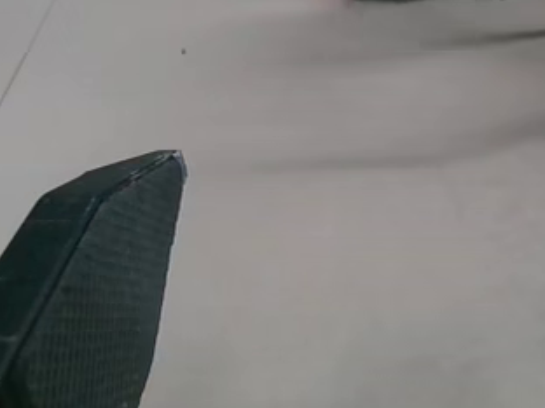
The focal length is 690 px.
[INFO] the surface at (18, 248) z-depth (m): 0.073
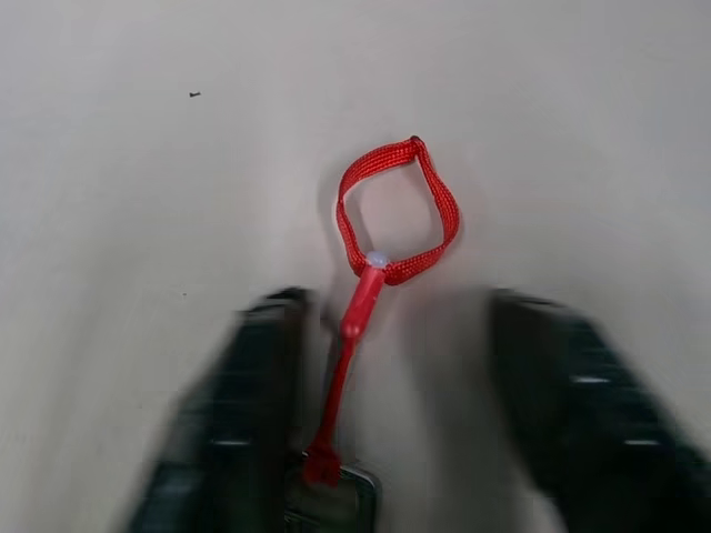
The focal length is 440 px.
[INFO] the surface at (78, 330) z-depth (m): 0.107
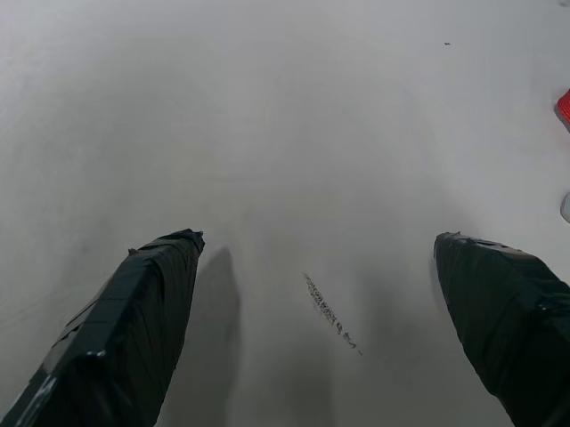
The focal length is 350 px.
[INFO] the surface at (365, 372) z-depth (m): 0.099
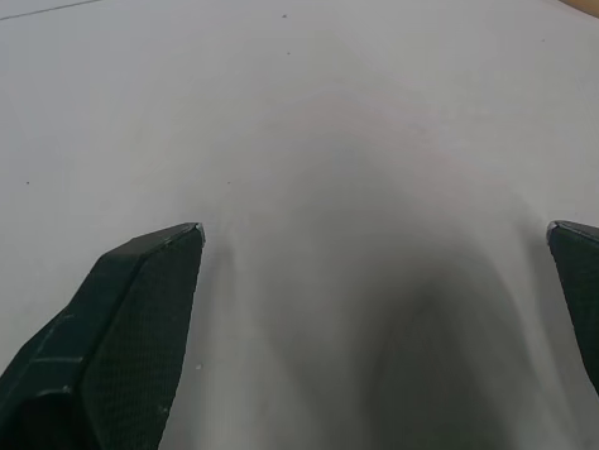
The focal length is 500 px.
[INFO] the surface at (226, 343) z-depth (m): 0.105
